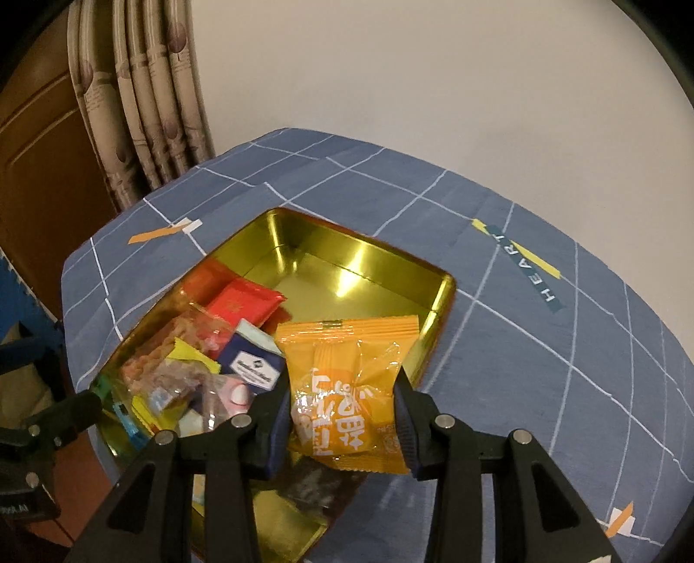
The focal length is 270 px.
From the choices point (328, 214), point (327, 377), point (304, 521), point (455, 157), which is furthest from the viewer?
point (455, 157)

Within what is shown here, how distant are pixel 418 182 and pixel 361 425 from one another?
36.1 cm

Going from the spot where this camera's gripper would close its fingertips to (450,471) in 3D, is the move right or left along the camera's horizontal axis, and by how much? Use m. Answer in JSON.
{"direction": "right", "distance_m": 0.027}

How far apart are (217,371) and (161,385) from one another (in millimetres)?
35

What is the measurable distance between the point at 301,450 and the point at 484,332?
18.5 centimetres

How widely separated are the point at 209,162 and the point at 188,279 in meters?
0.382

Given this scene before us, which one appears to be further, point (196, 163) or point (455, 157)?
point (196, 163)

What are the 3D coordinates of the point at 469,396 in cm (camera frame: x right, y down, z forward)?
(9.5, 7.2, 17.2)

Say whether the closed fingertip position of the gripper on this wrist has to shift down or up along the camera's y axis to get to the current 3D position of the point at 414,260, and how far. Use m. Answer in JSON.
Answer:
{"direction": "up", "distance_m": 0.065}

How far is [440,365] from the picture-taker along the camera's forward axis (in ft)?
0.621

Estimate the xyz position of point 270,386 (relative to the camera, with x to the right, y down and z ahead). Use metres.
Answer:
(-0.041, 0.051, 0.144)

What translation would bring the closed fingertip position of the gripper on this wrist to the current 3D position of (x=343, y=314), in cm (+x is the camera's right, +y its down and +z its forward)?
(0.0, -2.4, 8.7)

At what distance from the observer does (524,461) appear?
0.169 feet

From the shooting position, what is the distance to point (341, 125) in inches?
18.17

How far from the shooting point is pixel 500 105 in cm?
25.8

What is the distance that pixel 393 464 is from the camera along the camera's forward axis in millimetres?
93

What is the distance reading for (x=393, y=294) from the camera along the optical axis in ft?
0.742

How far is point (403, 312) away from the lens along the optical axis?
21.7 centimetres

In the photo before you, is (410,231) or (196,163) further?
(196,163)

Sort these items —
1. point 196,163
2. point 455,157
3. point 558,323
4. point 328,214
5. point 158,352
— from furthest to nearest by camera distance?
point 196,163, point 455,157, point 328,214, point 558,323, point 158,352

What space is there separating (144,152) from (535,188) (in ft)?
3.528

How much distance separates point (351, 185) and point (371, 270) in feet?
0.602

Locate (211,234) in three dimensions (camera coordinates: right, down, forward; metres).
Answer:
(-0.149, -0.074, 0.274)

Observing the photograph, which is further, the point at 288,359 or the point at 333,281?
the point at 333,281

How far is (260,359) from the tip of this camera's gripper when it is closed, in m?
0.056

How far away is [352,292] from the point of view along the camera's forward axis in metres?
0.229

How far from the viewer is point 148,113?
1.793 feet
